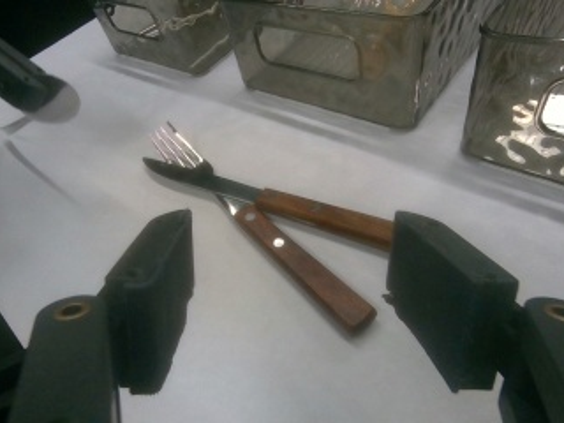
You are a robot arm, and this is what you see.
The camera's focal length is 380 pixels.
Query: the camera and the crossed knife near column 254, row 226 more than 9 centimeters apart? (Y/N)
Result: Y
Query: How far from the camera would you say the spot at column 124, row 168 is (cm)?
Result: 29.0 centimeters
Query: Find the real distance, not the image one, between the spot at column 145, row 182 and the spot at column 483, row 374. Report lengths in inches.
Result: 9.8 inches
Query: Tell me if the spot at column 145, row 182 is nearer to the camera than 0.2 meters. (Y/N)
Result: N
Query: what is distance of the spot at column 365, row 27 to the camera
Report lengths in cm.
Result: 21.4 centimeters
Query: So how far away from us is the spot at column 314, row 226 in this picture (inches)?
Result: 8.5 inches
